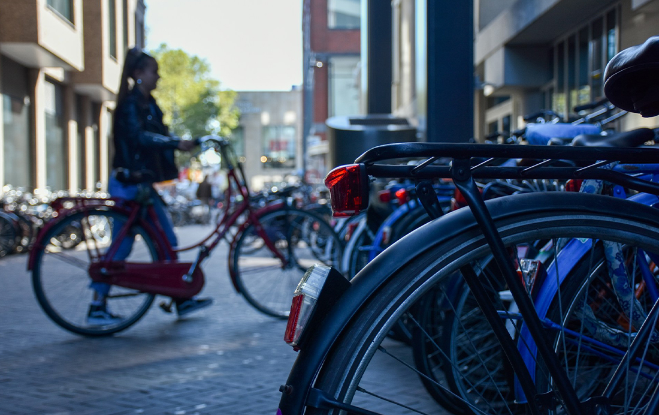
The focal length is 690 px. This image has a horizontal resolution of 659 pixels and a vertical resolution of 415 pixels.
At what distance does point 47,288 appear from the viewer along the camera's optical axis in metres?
4.89

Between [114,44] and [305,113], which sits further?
[305,113]

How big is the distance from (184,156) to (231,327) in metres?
40.9

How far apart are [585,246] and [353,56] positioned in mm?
38992

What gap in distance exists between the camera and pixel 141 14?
3328 cm

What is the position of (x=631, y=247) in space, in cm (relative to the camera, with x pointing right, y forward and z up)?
(76, 174, -10)

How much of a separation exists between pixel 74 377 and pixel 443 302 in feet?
7.28

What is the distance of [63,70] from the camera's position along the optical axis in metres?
20.9

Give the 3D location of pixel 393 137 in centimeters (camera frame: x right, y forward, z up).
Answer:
(71, 764, 78)

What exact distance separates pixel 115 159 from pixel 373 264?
14.0ft

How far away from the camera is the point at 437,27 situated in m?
6.71

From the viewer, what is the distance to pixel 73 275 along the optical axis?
16.9 ft

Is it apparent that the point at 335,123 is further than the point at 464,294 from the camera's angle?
Yes

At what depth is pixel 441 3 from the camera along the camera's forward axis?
669 centimetres

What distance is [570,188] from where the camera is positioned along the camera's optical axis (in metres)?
2.23

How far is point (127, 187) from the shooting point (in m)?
5.18

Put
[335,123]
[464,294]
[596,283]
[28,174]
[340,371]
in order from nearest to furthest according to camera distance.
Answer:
1. [340,371]
2. [596,283]
3. [464,294]
4. [335,123]
5. [28,174]

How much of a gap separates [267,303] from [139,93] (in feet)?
6.39

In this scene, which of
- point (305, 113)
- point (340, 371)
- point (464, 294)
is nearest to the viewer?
point (340, 371)

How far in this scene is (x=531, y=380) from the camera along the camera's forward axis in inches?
61.9

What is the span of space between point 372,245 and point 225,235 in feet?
5.12

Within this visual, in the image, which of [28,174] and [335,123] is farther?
[28,174]

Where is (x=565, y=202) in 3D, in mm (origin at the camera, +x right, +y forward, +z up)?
(555, 1621, 12)
